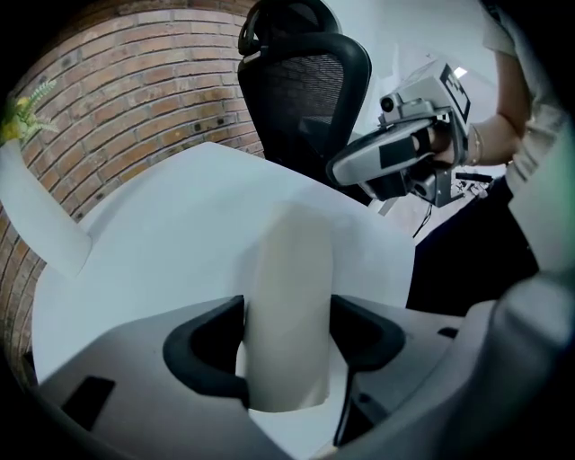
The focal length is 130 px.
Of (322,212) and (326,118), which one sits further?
(326,118)

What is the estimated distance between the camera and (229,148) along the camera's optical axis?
1.042 feet

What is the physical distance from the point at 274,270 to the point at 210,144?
0.45 metres

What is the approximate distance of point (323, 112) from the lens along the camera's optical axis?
246 millimetres

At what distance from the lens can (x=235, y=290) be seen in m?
0.11

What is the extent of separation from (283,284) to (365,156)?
4.63 inches

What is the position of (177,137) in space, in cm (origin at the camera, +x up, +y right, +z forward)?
(34.4, -40.9, 36.7)

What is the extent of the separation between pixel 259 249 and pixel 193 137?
59.2 cm

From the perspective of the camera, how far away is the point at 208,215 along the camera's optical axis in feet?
0.54

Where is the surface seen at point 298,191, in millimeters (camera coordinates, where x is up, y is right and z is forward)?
(58, 18, 203)

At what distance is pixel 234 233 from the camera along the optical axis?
0.15 meters

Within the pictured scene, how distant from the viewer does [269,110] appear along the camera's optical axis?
361 mm

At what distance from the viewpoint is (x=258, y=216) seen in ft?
0.55

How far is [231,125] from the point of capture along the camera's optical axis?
511mm

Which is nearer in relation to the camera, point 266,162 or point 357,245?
point 357,245

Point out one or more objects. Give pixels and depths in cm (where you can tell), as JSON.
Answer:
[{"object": "glasses case", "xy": [289, 269]}, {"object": "chair", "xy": [305, 89]}, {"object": "worktop", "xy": [162, 243], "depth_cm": 13.1}, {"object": "brick wall", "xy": [136, 108]}]

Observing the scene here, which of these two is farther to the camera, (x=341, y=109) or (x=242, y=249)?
(x=341, y=109)

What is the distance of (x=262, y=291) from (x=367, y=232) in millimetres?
137
